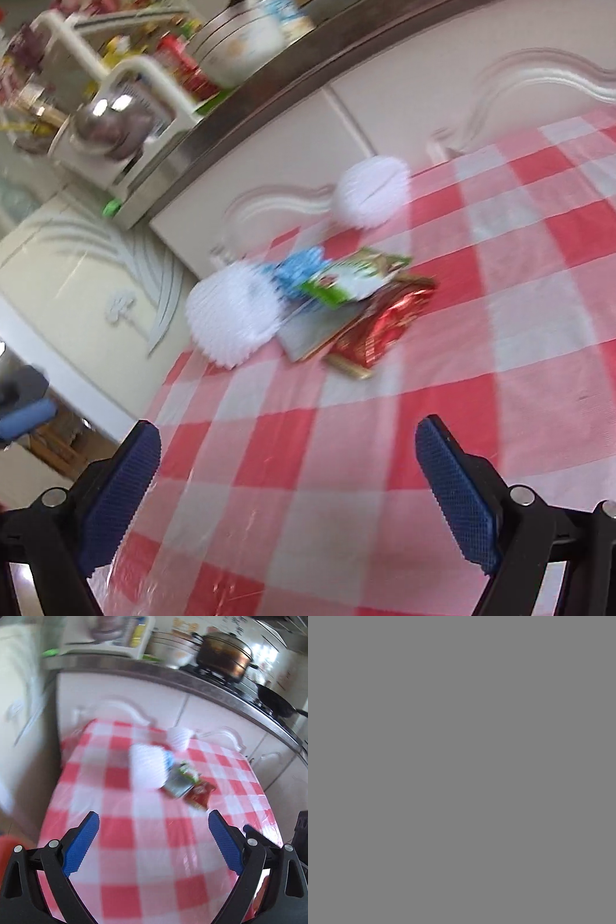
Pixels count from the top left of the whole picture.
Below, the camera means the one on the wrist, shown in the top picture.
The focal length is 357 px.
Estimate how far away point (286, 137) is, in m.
0.40
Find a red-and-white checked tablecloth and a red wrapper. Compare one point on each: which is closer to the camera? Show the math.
Red-and-white checked tablecloth: at (553, 388), depth ≈ 12.5 cm
Red wrapper: at (385, 325), depth ≈ 20.9 cm
Depths: 12.5 < 20.9
Answer: red-and-white checked tablecloth
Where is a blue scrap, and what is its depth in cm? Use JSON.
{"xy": [298, 269], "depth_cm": 30.1}
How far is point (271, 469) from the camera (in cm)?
20.8
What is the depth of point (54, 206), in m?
0.54
